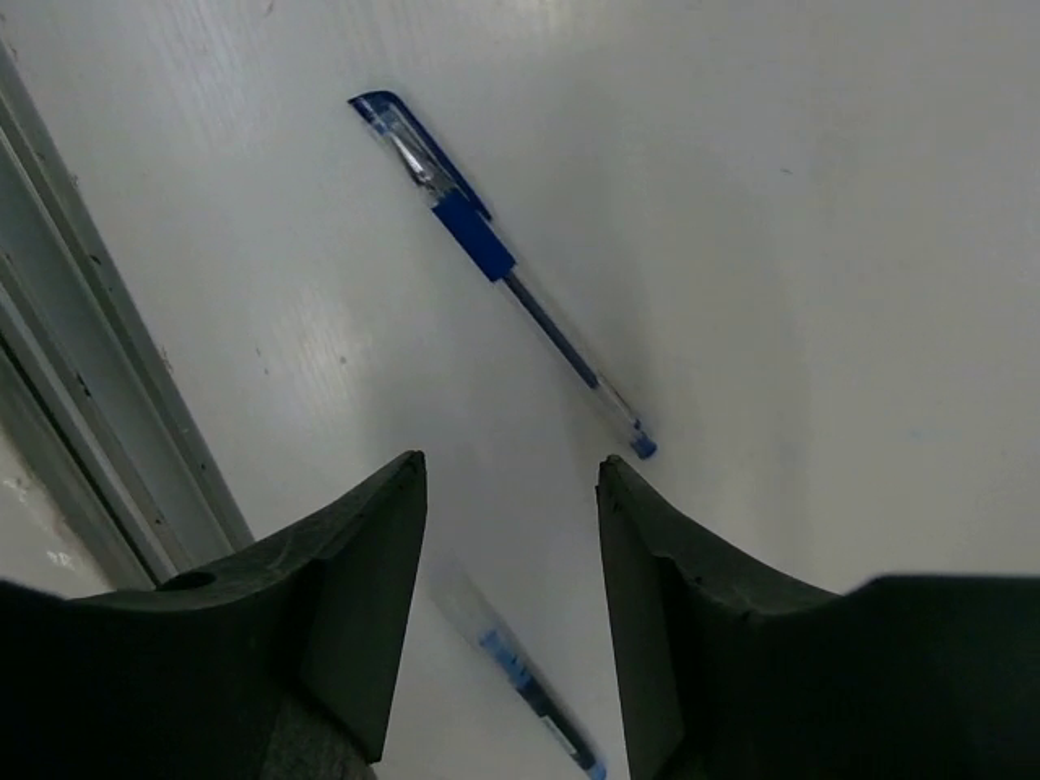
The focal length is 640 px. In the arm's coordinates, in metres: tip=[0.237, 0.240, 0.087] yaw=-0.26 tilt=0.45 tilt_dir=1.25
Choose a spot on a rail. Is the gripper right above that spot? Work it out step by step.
Rail: at (65, 374)
Spot straight below the gripper: (513, 353)
Offset right in the picture ~ -0.155 m
Offset up in the picture ~ -0.008 m
Picture right, in the arm's axes = (cos(yaw), sin(yaw)) = (cos(-0.26), sin(-0.26)) = (0.966, -0.257)
Picture up, in the arm's axes = (-sin(yaw), cos(yaw)) = (0.257, 0.966)
Move = offset right * picture right + offset up * picture up = -0.155 * (0.966, -0.257) + (-0.008) * (0.257, 0.966) = (-0.152, 0.032) m
Goal = tip + move = (0.237, 0.240) + (-0.152, 0.032) = (0.085, 0.272) m
Distance to move = sqrt((-0.152)**2 + 0.032**2) = 0.155 m
Lined up (within 0.02 m)? 0.155 >= 0.02, so no
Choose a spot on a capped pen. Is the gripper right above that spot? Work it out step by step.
Capped pen: at (504, 277)
Spot straight below the gripper: (513, 353)
Offset right in the picture ~ -0.002 m
Offset up in the picture ~ 0.027 m
Picture right, in the arm's axes = (cos(yaw), sin(yaw)) = (cos(-0.26), sin(-0.26)) = (0.966, -0.257)
Picture up, in the arm's axes = (-sin(yaw), cos(yaw)) = (0.257, 0.966)
Move = offset right * picture right + offset up * picture up = -0.002 * (0.966, -0.257) + 0.027 * (0.257, 0.966) = (0.005, 0.027) m
Goal = tip + move = (0.237, 0.240) + (0.005, 0.027) = (0.242, 0.267) m
Distance to move = sqrt(0.005**2 + 0.027**2) = 0.027 m
Lined up (within 0.02 m)? 0.027 >= 0.02, so no
